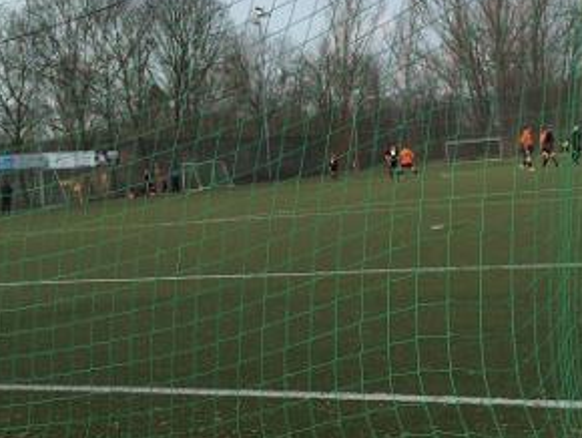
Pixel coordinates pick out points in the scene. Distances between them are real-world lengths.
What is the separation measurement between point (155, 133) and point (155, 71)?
1.33 ft

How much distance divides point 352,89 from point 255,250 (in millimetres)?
8892

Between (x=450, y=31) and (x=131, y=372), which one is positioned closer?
(x=450, y=31)

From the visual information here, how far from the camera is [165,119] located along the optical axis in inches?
239

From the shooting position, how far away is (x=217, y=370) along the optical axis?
22.6 ft

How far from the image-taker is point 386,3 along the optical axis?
5.02 meters

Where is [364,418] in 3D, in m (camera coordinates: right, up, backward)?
(0.39, -1.07, -5.44)

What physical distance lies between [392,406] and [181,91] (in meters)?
2.19

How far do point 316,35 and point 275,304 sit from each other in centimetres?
497

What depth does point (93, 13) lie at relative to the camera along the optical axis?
5748 mm

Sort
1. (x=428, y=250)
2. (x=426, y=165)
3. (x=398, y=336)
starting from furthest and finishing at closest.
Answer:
1. (x=428, y=250)
2. (x=398, y=336)
3. (x=426, y=165)

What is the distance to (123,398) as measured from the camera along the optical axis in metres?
6.17

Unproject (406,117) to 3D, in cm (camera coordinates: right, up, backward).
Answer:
(62, 55, -563)

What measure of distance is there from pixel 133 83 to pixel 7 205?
157 centimetres

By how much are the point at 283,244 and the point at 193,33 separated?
371 inches

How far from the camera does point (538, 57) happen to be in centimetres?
570

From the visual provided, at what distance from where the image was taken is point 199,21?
5.66m

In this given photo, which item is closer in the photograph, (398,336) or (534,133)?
(534,133)

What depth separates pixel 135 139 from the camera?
6210 millimetres

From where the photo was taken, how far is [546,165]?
7471 mm

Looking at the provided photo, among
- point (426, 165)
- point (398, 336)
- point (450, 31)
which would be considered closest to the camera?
point (450, 31)

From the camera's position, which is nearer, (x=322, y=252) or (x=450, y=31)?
(x=450, y=31)

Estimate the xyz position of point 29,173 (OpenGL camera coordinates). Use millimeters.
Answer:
(-1743, 304, -6581)
